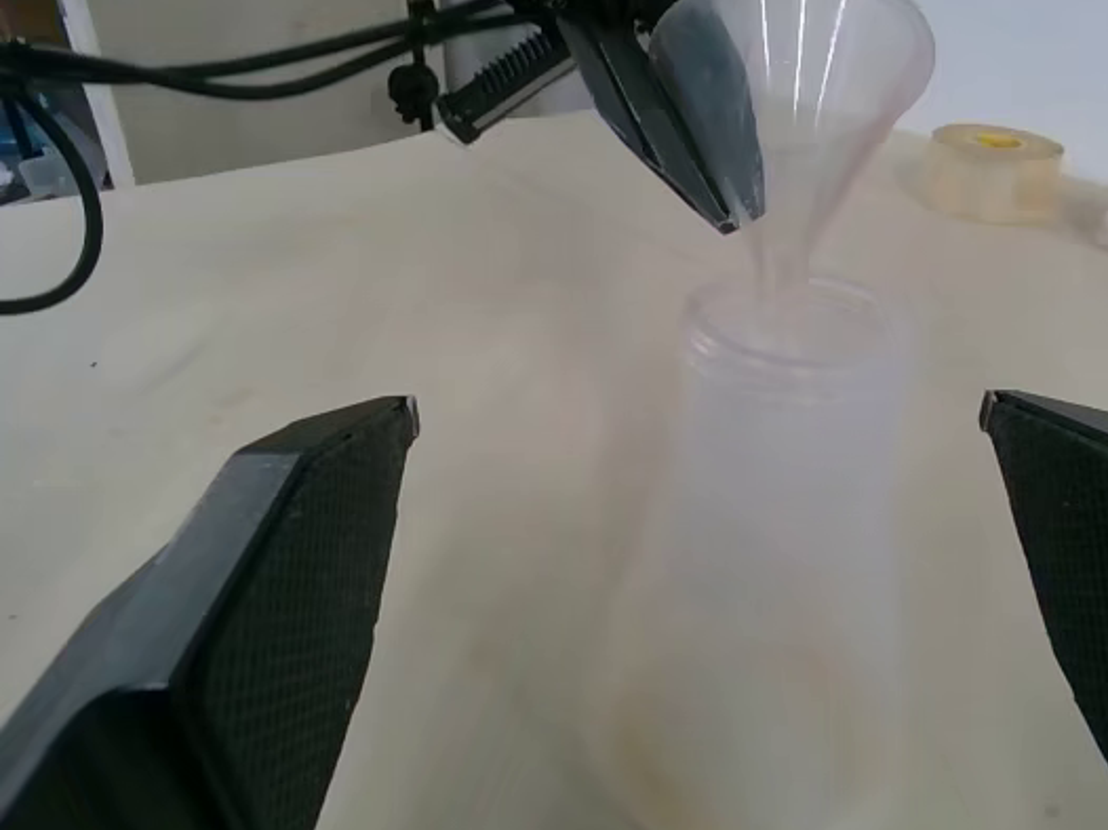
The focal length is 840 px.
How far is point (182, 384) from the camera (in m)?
0.393
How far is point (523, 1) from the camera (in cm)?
21.8
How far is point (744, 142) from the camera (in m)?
0.180
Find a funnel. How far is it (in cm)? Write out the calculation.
Position in the image: (835, 51)
Endpoints: (704, 158), (932, 44)
Apparent span = sqrt((932 - 704)^2 + (158 - 44)^2) = 255 px
Actual span ≈ 5.5 cm
Distance = focal length * actual span / apparent span = 840 * 5.5 / 255 = 18.1 cm
